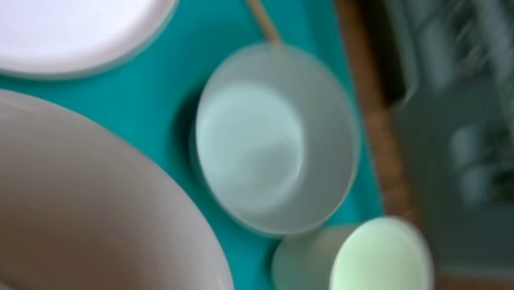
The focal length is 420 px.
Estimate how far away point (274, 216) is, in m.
0.293
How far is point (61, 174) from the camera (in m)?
0.067
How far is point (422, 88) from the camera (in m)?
0.341
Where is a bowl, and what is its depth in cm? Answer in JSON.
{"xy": [275, 126], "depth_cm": 31.3}
